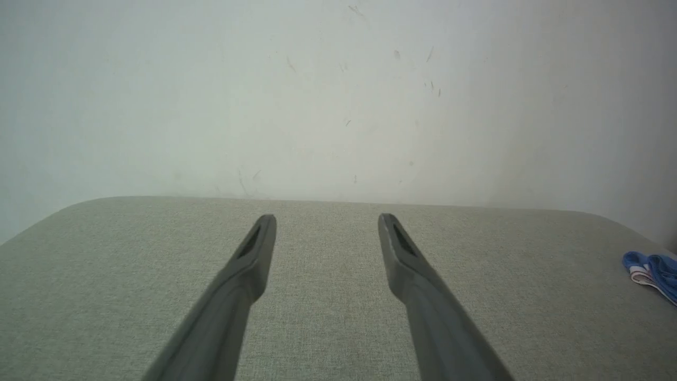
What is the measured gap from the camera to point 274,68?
49.3 cm

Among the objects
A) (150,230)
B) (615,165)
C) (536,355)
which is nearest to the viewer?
(536,355)

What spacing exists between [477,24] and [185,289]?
0.609 m

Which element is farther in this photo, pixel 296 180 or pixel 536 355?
pixel 296 180

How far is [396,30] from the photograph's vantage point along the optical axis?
46.7 cm

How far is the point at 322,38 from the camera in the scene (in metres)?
0.470

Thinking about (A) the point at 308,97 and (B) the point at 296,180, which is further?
(B) the point at 296,180

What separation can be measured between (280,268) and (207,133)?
390mm

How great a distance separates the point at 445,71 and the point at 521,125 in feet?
0.733

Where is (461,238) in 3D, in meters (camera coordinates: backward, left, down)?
(-0.377, -0.181, 0.080)

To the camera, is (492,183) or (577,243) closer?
(577,243)

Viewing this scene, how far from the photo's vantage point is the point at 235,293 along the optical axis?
6.9 cm

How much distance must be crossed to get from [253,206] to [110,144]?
0.391 m

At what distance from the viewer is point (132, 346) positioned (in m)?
0.209

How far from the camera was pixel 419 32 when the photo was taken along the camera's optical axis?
1.540ft

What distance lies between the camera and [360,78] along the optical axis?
0.507 metres

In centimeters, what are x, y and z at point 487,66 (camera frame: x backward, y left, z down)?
(-50.2, -29.7, -22.9)

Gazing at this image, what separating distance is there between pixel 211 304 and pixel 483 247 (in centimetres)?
38.1

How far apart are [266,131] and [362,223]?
0.296 meters

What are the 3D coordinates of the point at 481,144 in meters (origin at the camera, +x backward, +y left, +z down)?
(-0.582, -0.326, -0.088)

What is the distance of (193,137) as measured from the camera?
0.560m

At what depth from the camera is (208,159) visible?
23.04 inches

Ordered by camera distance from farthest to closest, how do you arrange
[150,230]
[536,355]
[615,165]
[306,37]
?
[615,165], [306,37], [150,230], [536,355]
